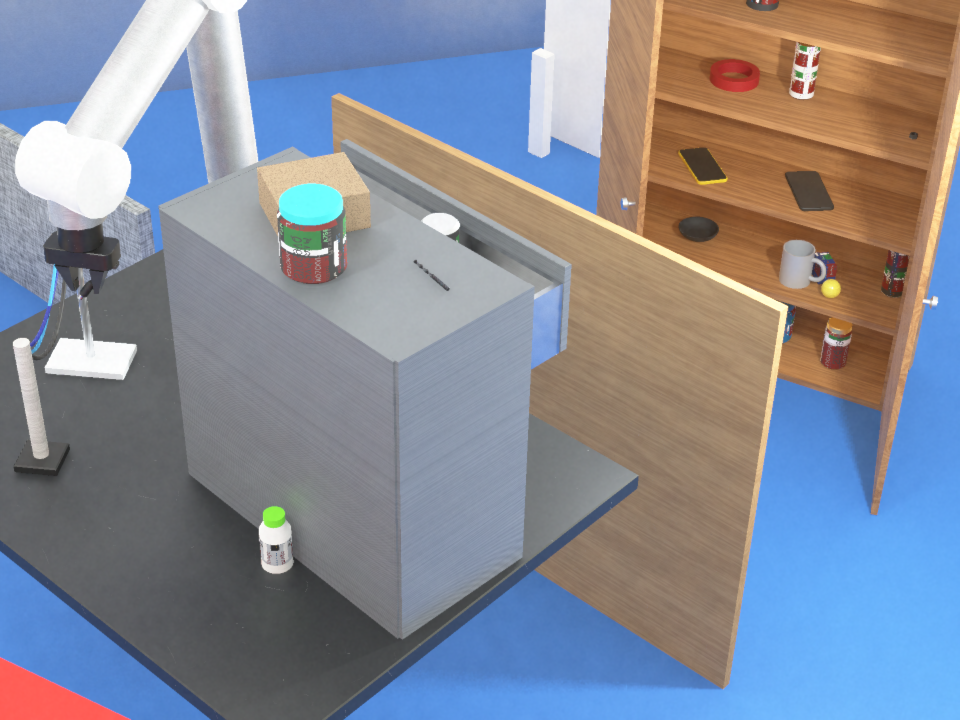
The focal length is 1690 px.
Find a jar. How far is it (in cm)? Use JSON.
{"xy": [312, 233], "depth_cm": 205.5}
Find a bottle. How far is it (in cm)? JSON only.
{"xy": [275, 541], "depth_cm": 232.0}
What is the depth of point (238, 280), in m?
2.17
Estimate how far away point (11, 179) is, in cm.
397.2
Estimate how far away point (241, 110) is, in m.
2.43
